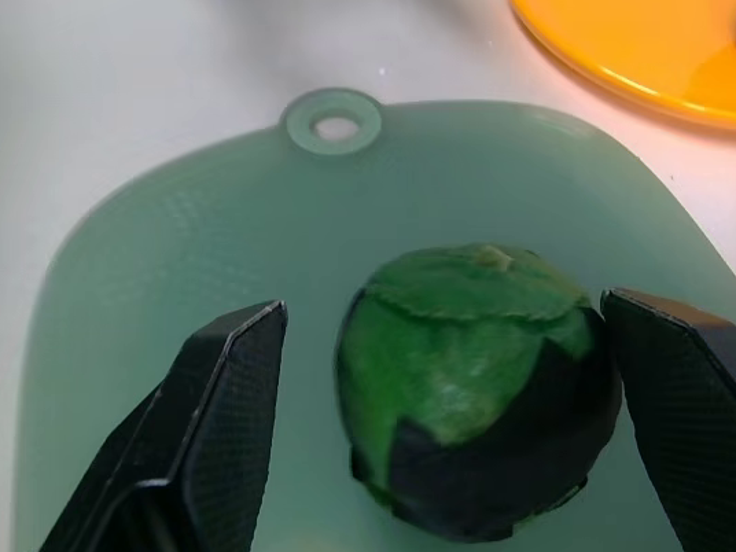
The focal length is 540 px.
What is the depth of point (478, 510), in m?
0.085
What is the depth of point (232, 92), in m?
0.221
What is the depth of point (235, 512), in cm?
7.0
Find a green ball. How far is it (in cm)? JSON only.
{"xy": [477, 385], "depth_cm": 8.0}
